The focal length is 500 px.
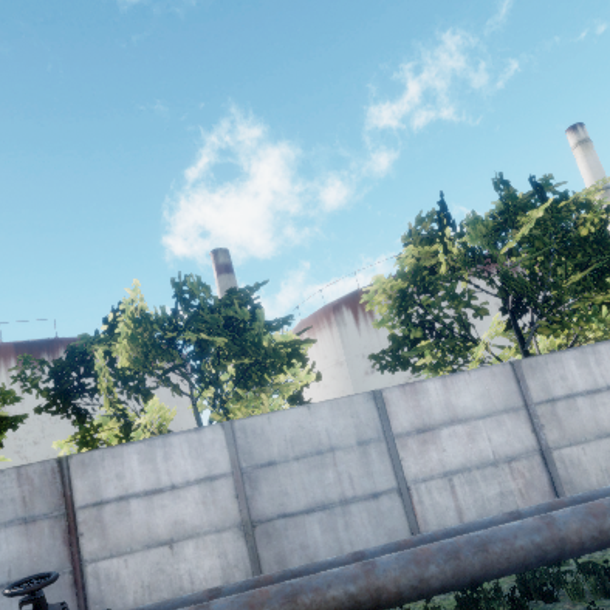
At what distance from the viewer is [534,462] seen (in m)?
9.28

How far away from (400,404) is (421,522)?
2.17m

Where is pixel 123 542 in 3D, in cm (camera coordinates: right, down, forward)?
(-310, 407, 785)

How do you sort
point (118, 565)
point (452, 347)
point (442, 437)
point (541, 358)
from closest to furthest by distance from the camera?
point (118, 565), point (442, 437), point (541, 358), point (452, 347)

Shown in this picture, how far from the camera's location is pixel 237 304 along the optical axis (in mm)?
13235

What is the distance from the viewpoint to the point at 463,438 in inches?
365

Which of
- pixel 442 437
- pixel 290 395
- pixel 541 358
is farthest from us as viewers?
pixel 290 395

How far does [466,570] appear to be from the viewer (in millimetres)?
5597

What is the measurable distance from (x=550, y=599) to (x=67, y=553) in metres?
7.51

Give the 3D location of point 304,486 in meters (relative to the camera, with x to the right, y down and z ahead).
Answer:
(-0.02, 3.32, 8.58)

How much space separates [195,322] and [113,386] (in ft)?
9.69

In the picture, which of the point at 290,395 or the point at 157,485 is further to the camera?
the point at 290,395

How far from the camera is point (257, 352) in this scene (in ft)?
43.0

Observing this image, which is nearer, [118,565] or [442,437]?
[118,565]

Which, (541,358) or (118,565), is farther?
(541,358)

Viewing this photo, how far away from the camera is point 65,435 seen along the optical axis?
67.5 m

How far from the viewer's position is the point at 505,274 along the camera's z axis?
12714mm

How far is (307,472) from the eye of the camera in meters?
8.68

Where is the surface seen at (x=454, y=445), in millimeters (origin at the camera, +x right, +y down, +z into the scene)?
(2817, 2703, 9207)

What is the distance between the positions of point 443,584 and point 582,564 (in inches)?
136

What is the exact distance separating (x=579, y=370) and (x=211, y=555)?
799cm

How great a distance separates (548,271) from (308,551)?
8.97 m

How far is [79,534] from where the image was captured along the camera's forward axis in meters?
7.81
